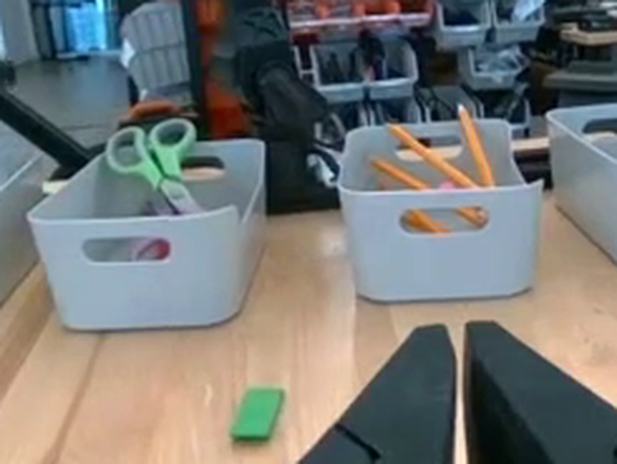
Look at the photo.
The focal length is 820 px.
Measured from the camera, point [595, 276] is 56.5 cm away.
Of point [142, 442] and point [572, 152], the more remote from the camera is point [572, 152].
The front-to-back separation from point [487, 379] back to point [515, 79] is 218.8 cm.
The image puts point [459, 160] at a depth of 65.4 cm.
From the viewpoint of this photo, point [373, 407] is 7.9 cm away.
A string stretched from point [487, 379] to point [373, 407] would measure 1.5 cm.
Measured in 3D, the distance from point [459, 160] to point [572, 152] is 9.0 cm.
